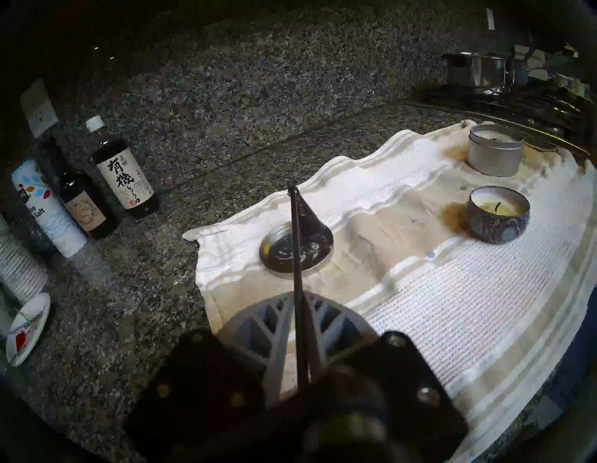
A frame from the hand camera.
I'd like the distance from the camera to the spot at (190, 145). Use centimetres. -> About 48.1 cm.
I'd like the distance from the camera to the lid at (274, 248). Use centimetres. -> About 25.5 cm.
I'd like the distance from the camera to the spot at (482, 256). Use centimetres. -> About 18.8 cm.
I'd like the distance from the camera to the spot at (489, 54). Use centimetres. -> About 51.2 cm.
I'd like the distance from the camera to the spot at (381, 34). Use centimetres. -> About 54.0 cm.
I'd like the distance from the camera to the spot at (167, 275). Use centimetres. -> About 27.4 cm.
